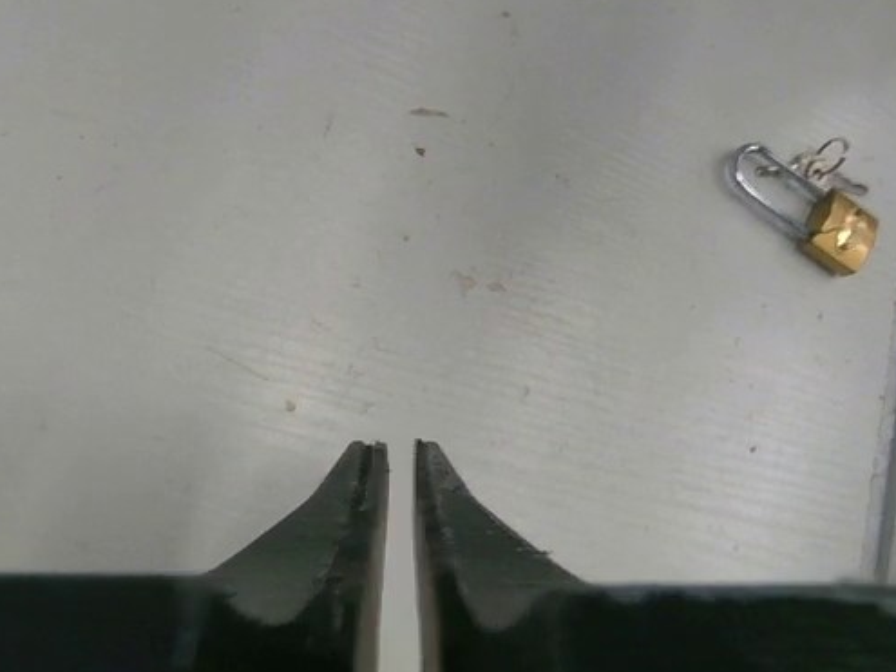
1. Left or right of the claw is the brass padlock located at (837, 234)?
Right
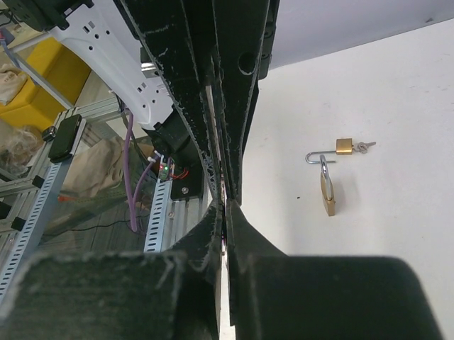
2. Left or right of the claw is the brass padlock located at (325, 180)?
Right
